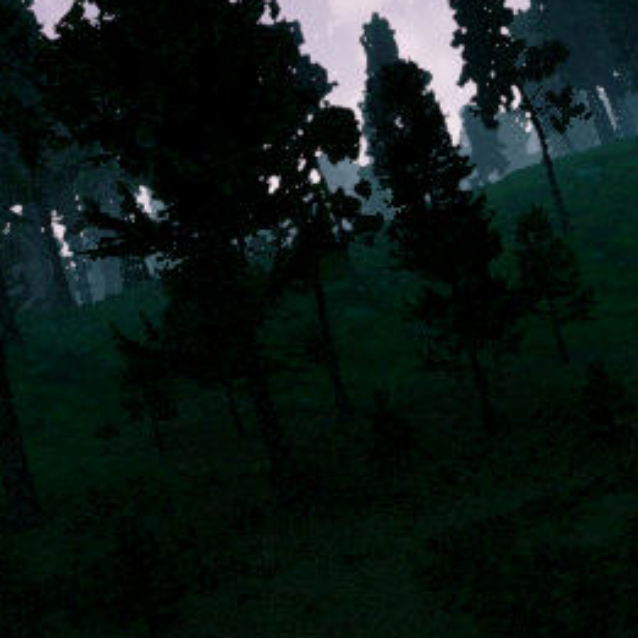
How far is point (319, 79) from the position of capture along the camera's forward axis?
77.8m

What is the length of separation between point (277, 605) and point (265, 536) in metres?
6.59

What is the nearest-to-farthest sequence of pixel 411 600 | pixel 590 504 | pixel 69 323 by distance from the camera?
pixel 411 600 → pixel 590 504 → pixel 69 323

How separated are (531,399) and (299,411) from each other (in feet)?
44.0

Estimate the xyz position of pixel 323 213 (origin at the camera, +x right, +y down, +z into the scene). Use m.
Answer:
(0.14, -4.21, 30.91)

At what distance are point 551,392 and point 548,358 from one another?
11.6 metres

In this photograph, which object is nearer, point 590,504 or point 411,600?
point 411,600

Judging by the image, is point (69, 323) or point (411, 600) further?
point (69, 323)

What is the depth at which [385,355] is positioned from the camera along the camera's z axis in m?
54.5

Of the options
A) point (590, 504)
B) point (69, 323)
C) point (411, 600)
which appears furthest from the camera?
point (69, 323)

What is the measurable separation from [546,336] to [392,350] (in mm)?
10411

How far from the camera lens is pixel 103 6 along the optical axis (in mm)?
26045

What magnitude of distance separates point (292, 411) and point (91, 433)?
1449 cm

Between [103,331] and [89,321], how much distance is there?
3631 millimetres

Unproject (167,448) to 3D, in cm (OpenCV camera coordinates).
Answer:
(-844, 708, 4332)

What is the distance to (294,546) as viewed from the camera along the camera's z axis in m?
26.6

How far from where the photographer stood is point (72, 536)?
2937cm

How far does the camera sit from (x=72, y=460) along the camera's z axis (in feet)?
143

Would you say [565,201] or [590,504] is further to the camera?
[565,201]

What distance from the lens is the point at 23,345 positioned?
65.6m

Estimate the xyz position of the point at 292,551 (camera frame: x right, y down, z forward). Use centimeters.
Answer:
(-94, 764, 2629)

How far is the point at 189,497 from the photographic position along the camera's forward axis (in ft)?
111

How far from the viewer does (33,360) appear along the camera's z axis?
62.4m
